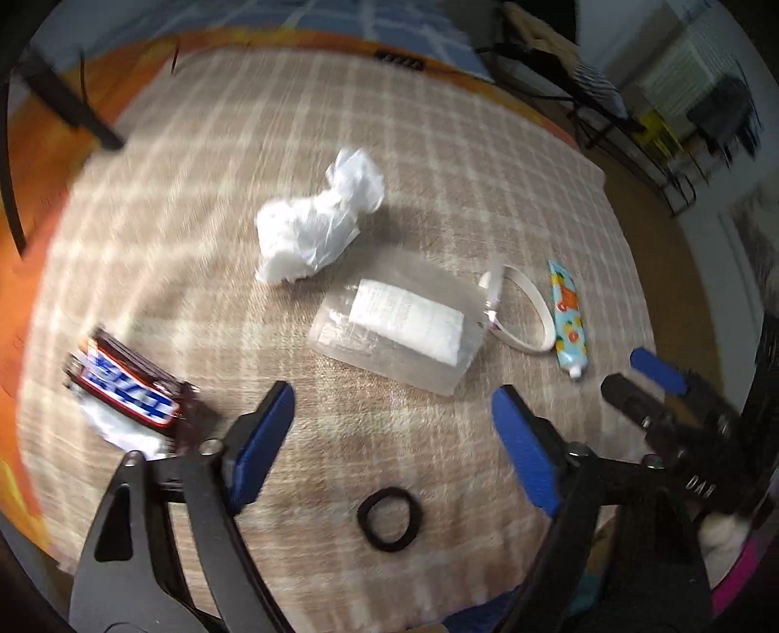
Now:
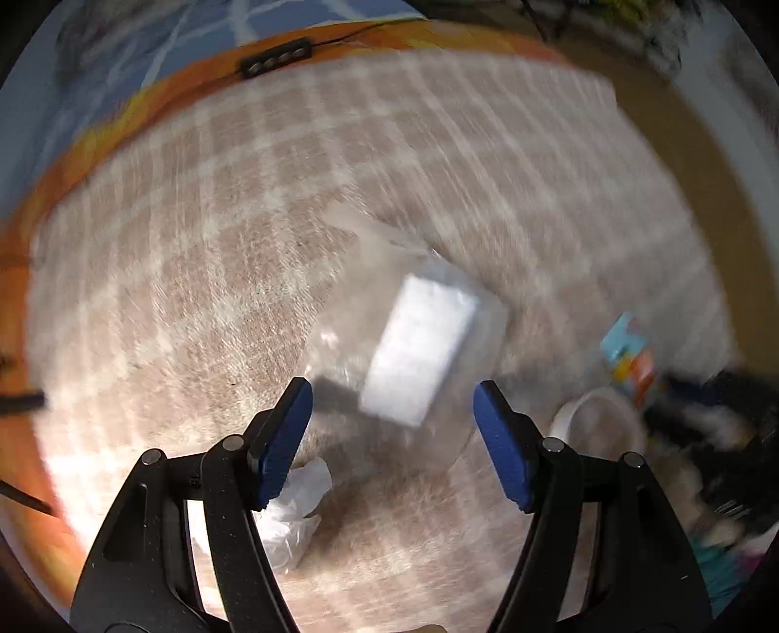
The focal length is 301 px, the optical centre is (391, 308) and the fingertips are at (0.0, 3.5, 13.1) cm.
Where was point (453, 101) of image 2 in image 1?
[493, 130]
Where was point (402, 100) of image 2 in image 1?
[468, 117]
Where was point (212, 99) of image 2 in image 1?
[362, 59]
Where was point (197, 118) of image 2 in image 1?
[350, 62]
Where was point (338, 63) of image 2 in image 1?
[437, 82]
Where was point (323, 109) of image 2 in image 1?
[424, 100]
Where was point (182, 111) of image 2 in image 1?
[341, 53]
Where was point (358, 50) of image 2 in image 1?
[450, 81]
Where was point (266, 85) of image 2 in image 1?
[395, 71]
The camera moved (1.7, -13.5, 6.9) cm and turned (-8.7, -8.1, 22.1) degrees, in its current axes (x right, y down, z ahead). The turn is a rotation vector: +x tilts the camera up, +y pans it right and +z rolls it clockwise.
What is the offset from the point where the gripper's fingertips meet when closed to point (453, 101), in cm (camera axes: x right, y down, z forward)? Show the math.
Same point in image 1: (493, 130)
Lens distortion: too large to triangulate
Depth by eye ≈ 16.4 cm
Right of the camera ≈ 4.2 cm
Down from the camera ≈ -13.9 cm
Offset = (right, down, depth) − fingertips = (4.2, -13.9, 16.4) − (0.0, 3.5, 13.1) = (4.2, -17.4, 3.3) cm
Would the fingertips close on that exact spot? no
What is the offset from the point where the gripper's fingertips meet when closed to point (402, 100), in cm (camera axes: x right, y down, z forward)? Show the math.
Same point in image 1: (468, 117)
Lens distortion: too large to triangulate
Depth by eye ≈ 16.0 cm
Right of the camera ≈ 0.7 cm
Down from the camera ≈ -13.4 cm
Offset = (right, down, depth) − fingertips = (0.7, -13.4, 16.0) − (0.0, 3.5, 13.1) = (0.7, -16.9, 2.9) cm
Would the fingertips close on that exact spot? no
